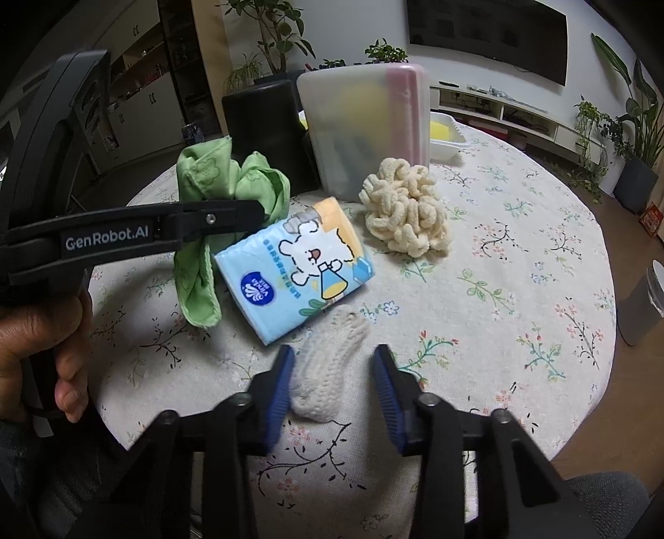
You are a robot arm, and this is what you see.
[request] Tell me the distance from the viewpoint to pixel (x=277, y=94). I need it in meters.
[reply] Depth: 0.167 m.
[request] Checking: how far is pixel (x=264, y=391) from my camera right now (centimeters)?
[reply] Roughly 8.2 cm from the viewpoint.
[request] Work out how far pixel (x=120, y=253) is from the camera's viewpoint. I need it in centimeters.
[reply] About 6.5 cm.
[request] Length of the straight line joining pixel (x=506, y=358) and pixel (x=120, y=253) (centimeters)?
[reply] That's roughly 18.7 cm.
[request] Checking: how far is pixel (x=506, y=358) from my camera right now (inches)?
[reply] Its depth is about 4.6 in.
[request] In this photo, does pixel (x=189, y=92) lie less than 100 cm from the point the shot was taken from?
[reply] no
